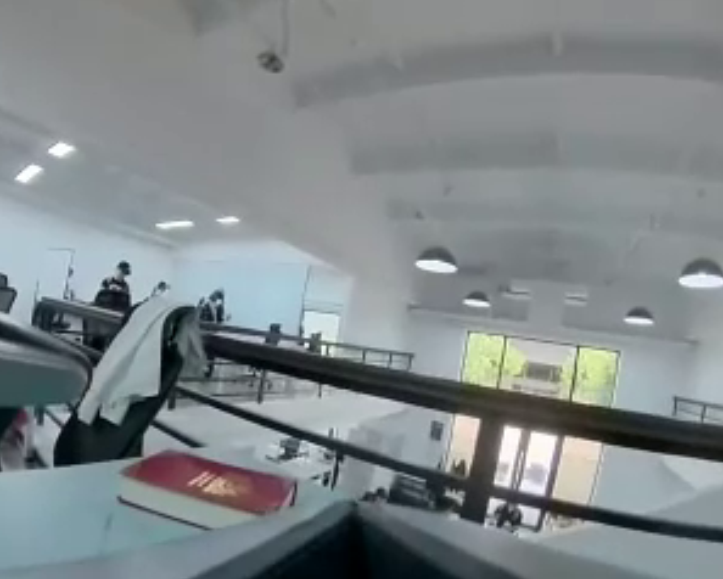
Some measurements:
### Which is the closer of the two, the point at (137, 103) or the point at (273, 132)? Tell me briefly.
Should be the point at (137, 103).

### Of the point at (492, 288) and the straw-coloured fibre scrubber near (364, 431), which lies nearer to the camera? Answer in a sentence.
I can't see the straw-coloured fibre scrubber here.

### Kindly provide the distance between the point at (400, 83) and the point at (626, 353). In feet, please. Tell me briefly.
Around 15.5ft, point to point.

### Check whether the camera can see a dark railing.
Yes

